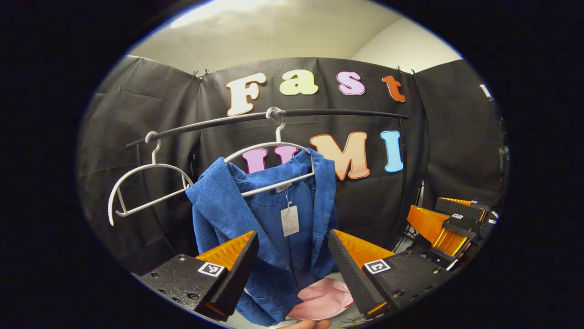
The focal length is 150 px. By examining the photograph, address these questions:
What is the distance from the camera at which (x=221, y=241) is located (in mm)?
171

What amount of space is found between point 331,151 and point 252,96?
62.9cm

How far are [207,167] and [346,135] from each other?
0.871 m

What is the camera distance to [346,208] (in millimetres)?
753

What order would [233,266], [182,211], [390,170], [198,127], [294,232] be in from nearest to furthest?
[233,266]
[198,127]
[294,232]
[182,211]
[390,170]

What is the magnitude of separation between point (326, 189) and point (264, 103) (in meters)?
0.710

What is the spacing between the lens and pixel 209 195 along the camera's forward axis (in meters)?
0.165

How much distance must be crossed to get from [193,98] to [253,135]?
630 mm

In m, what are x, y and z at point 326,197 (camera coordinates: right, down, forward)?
(0.095, 0.095, 0.377)

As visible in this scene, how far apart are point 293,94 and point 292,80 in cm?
13.1

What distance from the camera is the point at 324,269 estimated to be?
0.431 meters

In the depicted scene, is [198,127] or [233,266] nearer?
[233,266]

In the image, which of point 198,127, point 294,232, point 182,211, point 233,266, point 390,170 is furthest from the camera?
point 390,170

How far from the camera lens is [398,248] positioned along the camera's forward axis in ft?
3.329

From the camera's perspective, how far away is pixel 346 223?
750 mm

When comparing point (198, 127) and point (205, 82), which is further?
point (205, 82)

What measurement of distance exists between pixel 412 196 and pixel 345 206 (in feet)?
1.621

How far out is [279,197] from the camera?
1.074 ft

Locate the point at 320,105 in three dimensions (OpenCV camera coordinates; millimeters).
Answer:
(174, -406, 787)

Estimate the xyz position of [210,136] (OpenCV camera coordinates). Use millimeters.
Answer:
(-516, -209, 803)

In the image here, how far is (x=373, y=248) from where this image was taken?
3.43 inches

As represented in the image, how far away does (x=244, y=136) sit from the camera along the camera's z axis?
80.1 centimetres

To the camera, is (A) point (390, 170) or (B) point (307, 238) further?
(A) point (390, 170)
